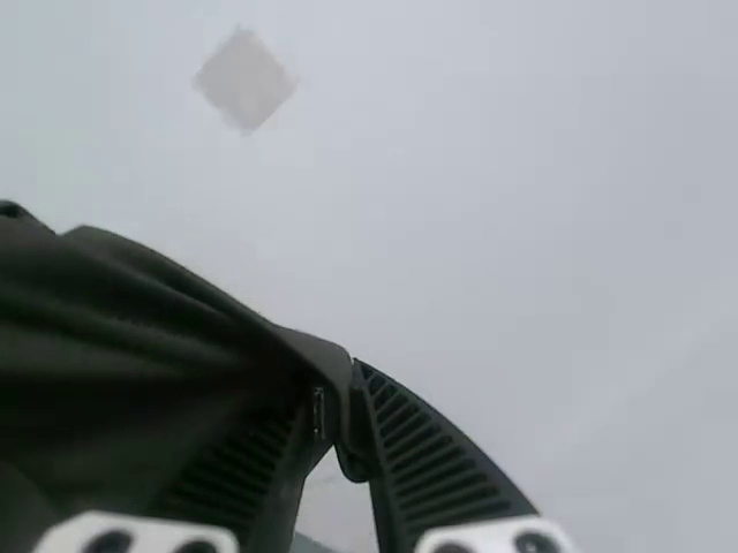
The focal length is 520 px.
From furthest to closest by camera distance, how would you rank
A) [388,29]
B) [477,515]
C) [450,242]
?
[450,242] > [388,29] > [477,515]

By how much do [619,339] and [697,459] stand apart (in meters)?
0.191

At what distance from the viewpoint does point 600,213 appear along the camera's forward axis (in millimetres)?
447

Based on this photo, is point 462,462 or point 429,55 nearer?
point 462,462

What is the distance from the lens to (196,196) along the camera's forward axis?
0.437m

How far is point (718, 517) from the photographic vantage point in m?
0.567

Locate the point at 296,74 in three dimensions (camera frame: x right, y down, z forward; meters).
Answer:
(-0.066, -0.161, 0.412)

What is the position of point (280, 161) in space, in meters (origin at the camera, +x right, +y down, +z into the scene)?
(-0.083, -0.097, 0.435)

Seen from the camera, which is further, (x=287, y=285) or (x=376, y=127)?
(x=287, y=285)

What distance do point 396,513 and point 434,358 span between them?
0.440m

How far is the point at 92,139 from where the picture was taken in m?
0.403

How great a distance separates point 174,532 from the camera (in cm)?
7.2

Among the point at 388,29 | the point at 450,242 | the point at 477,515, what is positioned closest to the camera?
the point at 477,515

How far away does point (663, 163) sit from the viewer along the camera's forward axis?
1.405 feet

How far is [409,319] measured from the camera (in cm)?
50.3

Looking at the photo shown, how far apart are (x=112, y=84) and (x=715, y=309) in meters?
0.545

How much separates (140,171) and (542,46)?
32.9 cm

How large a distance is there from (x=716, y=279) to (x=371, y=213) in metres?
0.315

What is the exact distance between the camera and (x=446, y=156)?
1.425 feet

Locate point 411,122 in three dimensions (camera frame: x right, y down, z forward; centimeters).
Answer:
(2.5, -12.7, 42.6)

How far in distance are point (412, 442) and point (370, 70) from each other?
1.213 feet

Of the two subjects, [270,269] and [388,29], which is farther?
[270,269]

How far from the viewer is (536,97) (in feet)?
1.347
